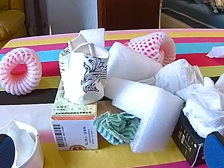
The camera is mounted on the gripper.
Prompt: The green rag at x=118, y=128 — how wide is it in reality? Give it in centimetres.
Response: It's about 4.3 cm across.

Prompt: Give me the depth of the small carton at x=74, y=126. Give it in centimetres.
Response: It's 23.5 cm away.

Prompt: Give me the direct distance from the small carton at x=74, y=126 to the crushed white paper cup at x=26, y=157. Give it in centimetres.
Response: Just about 6.2 cm.

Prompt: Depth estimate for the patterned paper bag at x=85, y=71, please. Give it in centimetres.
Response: It's 22.4 cm away.

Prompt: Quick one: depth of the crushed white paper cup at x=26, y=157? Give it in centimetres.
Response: The crushed white paper cup at x=26, y=157 sits about 20.9 cm away.

